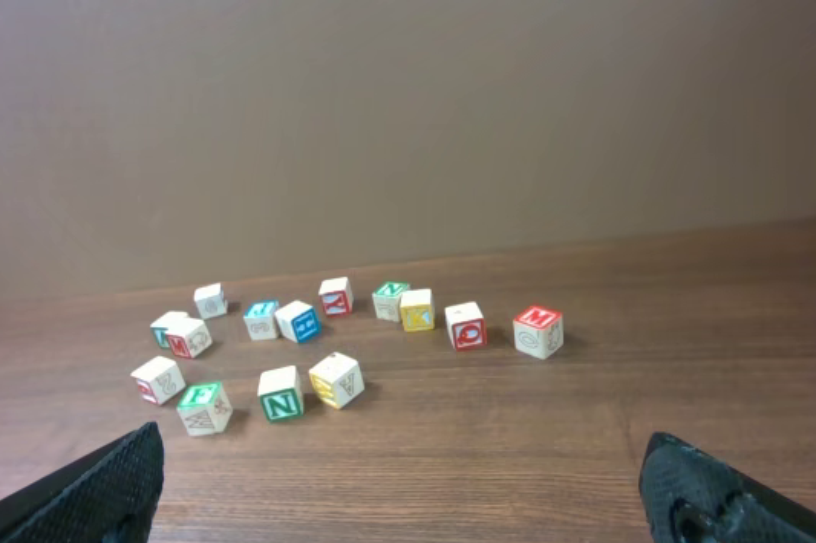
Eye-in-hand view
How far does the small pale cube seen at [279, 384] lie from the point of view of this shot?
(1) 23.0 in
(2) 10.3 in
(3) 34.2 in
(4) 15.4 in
4
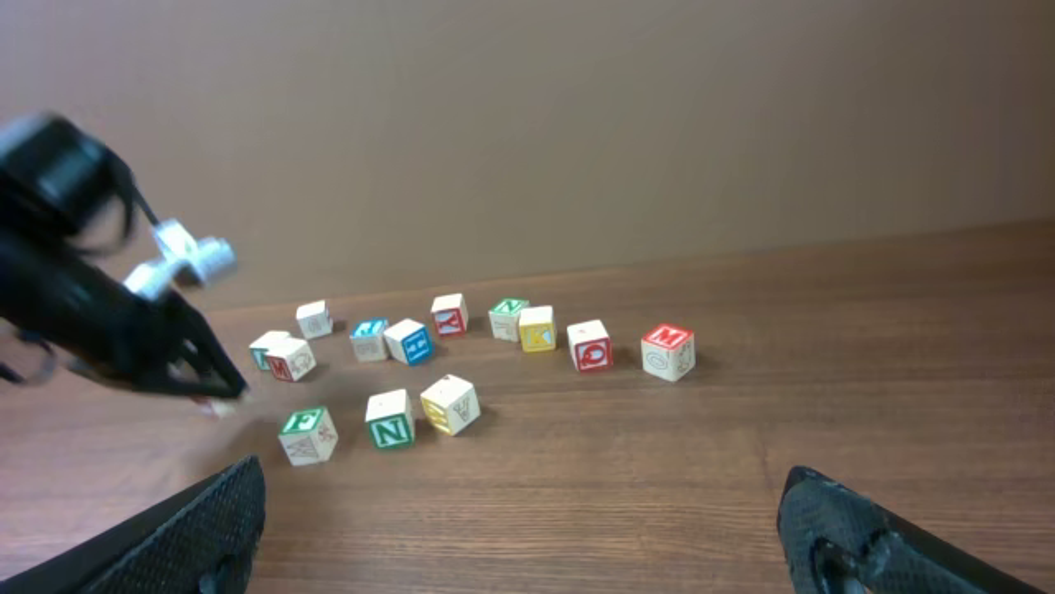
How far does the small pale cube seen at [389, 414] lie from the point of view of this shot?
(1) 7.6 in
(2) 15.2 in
2
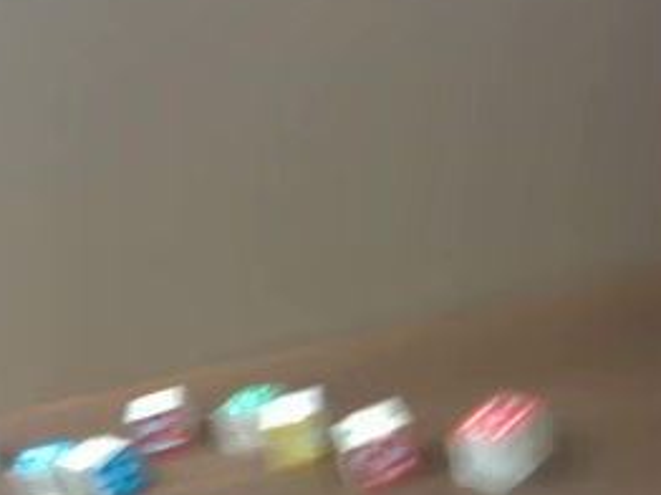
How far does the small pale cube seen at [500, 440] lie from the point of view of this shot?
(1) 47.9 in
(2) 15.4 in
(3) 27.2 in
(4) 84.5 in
2
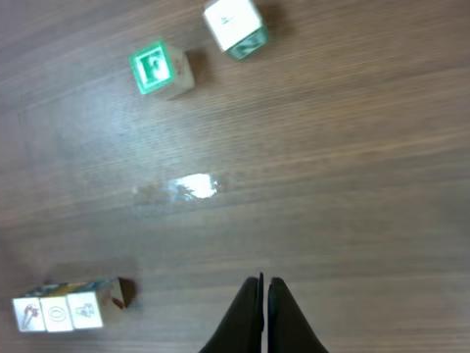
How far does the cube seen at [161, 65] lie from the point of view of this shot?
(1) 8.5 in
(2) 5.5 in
1
